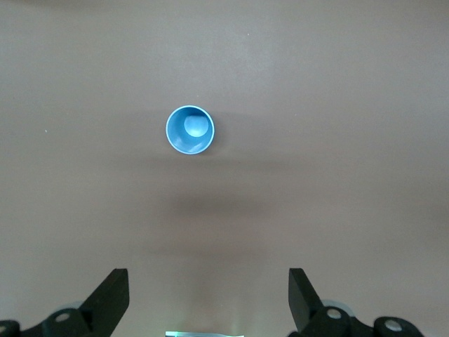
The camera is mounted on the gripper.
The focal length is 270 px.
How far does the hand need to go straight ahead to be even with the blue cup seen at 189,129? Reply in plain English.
The approach depth from the fingertips to the blue cup seen at 189,129 is about 402 mm.
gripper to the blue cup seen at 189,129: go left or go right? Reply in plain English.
For alignment with the blue cup seen at 189,129, the direction of travel is left.
